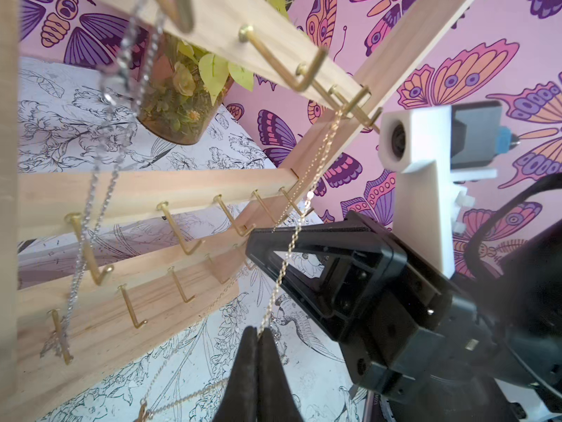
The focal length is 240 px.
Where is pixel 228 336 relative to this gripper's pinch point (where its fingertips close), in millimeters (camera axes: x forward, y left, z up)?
(193, 56, -95)

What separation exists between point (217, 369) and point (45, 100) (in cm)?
41.7

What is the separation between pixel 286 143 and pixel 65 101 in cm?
49.3

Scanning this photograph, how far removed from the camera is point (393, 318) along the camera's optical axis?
135 mm

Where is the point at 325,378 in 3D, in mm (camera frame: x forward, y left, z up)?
(347, -60, -222)

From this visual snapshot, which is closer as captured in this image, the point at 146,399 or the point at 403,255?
the point at 403,255

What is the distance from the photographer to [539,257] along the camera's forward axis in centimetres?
14.9

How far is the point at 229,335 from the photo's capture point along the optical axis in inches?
11.38

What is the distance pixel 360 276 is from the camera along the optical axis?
0.148 m

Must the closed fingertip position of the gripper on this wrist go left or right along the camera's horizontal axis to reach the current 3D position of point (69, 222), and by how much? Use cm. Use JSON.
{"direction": "left", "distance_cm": 8.7}

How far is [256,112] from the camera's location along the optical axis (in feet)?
2.292

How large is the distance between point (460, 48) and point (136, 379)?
0.702 metres

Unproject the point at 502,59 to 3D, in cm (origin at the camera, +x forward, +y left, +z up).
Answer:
(46.7, -39.9, 25.8)

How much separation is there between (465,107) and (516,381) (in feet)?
0.532

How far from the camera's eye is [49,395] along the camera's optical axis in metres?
0.156

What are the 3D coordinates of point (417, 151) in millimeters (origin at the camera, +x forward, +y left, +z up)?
(129, -70, 29)

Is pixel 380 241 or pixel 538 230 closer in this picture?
pixel 380 241

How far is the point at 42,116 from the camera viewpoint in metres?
0.291

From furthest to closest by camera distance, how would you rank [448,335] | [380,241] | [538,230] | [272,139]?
1. [272,139]
2. [538,230]
3. [380,241]
4. [448,335]

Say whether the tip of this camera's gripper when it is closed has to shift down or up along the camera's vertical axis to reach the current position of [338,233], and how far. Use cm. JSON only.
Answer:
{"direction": "up", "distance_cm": 3.6}

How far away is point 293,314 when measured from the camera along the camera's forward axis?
0.378 m

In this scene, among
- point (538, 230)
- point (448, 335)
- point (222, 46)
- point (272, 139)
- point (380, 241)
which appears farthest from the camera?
point (272, 139)

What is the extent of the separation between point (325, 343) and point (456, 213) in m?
0.309

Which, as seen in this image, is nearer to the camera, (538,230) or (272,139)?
(538,230)

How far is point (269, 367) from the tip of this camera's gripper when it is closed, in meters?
0.024

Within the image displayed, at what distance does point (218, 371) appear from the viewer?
257 millimetres
